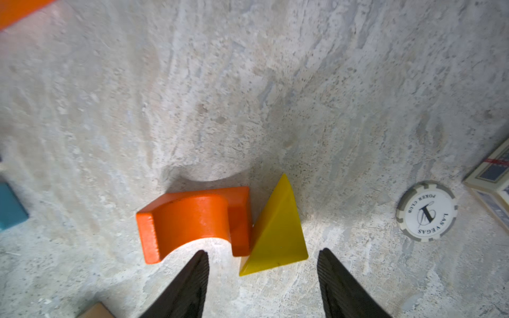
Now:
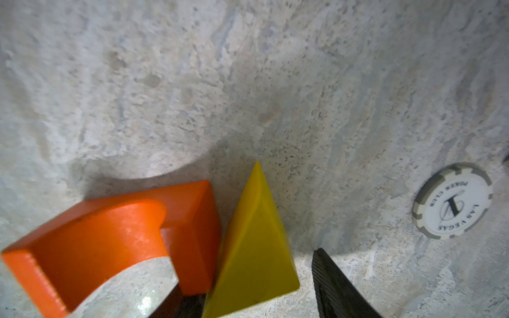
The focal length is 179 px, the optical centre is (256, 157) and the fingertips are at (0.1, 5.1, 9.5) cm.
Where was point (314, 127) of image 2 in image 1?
[319, 151]
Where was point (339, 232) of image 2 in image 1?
[340, 230]
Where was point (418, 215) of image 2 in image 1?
[400, 219]
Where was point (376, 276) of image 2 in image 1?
[372, 272]
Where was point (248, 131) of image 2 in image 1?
[276, 152]
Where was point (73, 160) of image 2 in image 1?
[165, 166]
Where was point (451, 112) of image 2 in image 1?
[415, 144]
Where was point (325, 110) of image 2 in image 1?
[327, 140]
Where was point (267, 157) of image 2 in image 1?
[287, 170]
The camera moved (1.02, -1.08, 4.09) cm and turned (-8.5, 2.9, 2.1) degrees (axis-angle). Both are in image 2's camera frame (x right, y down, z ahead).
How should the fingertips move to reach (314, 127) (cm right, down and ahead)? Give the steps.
Match in image 1: (319, 151)
Lens distortion: small
With the camera's turn undone = (319, 151) rotated by (8.5, -2.9, -2.1) degrees = (309, 122)
Disparity in x = 309 - 314 = -5 px, too small to triangulate
Estimated depth ~ 7.9 cm
Right of the camera = (x - centre x) * depth / focal length = (314 - 256) * 7.9 / 179 = 2.6 cm
Down from the camera = (y - centre y) * depth / focal length = (127 - 157) * 7.9 / 179 = -1.3 cm
From the fingertips = (right, down, depth) - fingertips = (2.6, -1.3, 7.9) - (0.1, 5.1, 9.5) = (2.5, -6.4, -1.6) cm
Between the fingers? no
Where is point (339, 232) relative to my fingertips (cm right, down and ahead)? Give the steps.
Match in image 1: (340, 230)
Lens distortion: small
With the camera's turn undone = (340, 230) rotated by (8.5, -2.9, -2.1) degrees = (328, 197)
Disparity in y = 197 - 232 = -35 px
Pixels from centre = 197 - 157 = 40 px
Depth = (focal length * move down - pixels from centre * move ahead) / disparity = (179 * (-1.08) - 40 * 4.09) / (-35) = (-193.32 - 163.6) / (-35) = -356.92 / (-35) = 10.2 cm
Right of the camera ~ 4.7 cm
Down from the camera ~ 4.0 cm
From the fingertips = (right, down, depth) - fingertips = (4.7, 4.0, 10.2) - (0.1, 5.1, 9.5) = (4.6, -1.1, 0.7) cm
Between the fingers? maybe
